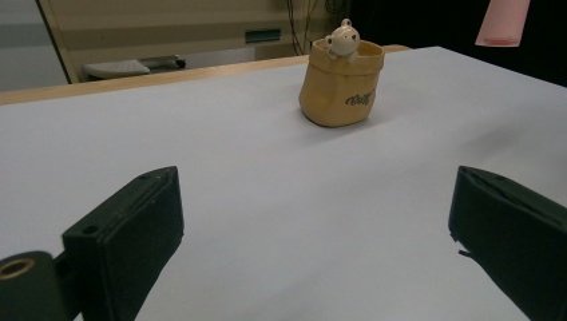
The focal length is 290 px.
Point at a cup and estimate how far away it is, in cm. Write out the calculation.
Location: (341, 83)
Edge pixels: (330, 126), (353, 29)
Size in the image = sqrt((353 - 330)^2 + (126 - 29)^2) = 100 px
True size ≈ 9.8 cm
Depth = focal length * true size / size in the image = 290 * 9.8 / 100 = 28.4 cm
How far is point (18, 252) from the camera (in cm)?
17.2
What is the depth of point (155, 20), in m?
1.274
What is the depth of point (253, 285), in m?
0.167
